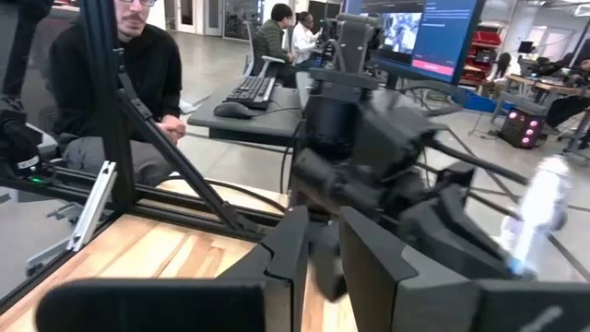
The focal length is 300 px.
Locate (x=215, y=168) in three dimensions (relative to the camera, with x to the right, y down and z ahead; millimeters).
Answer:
(-680, 12, 2532)

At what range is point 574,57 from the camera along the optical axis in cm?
415.4

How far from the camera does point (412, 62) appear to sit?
0.805 metres

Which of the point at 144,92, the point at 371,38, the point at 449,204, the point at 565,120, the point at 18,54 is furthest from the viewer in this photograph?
the point at 565,120

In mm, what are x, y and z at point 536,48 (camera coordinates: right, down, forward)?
(3605, -1768, 4422)

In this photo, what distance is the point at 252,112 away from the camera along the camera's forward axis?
0.978m

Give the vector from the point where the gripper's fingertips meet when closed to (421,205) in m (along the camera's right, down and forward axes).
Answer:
(0.078, 0.008, 0.099)

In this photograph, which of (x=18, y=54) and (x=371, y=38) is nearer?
(x=371, y=38)

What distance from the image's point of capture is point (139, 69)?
110.8 cm

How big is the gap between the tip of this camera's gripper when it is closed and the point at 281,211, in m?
0.533

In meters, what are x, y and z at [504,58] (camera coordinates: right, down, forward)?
(3.202, -1.658, 4.532)

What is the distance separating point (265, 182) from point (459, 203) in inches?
88.29

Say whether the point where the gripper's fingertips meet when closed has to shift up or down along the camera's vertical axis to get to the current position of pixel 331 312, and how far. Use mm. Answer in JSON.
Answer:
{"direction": "down", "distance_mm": 193}

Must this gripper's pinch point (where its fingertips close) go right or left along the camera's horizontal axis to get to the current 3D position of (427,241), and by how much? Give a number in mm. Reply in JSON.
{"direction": "right", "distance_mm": 76}

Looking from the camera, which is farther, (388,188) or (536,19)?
(536,19)

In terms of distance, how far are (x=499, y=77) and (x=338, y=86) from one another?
18.209 feet

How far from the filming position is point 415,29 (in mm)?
786

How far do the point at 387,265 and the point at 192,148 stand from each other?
9.651ft

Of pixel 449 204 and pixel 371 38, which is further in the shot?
pixel 371 38

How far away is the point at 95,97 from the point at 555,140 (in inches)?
221.21

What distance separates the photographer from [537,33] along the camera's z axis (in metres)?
4.390

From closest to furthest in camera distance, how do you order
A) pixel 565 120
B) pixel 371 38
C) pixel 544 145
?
pixel 371 38, pixel 565 120, pixel 544 145

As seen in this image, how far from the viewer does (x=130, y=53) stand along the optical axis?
1073mm

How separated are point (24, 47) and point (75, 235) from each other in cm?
33.2

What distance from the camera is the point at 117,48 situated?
0.445m

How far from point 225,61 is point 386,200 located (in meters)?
5.078

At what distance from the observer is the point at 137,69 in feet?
3.625
